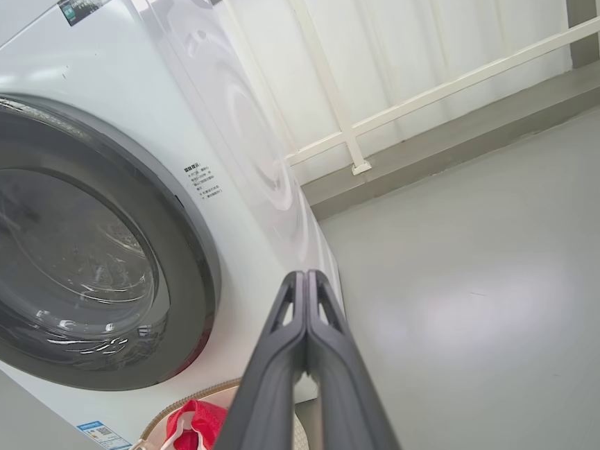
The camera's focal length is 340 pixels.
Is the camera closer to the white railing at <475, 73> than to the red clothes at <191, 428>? no
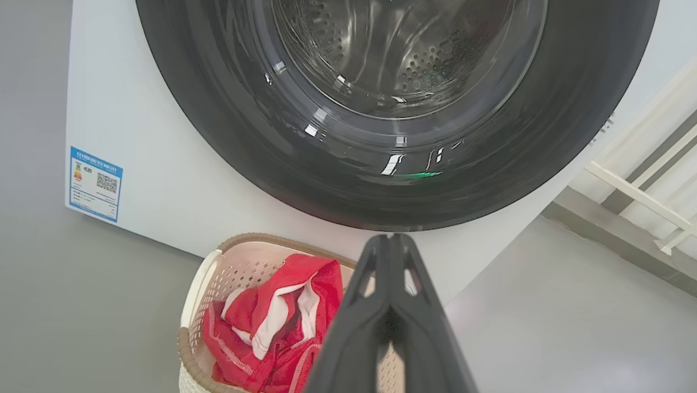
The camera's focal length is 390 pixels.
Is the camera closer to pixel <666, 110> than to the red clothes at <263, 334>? no
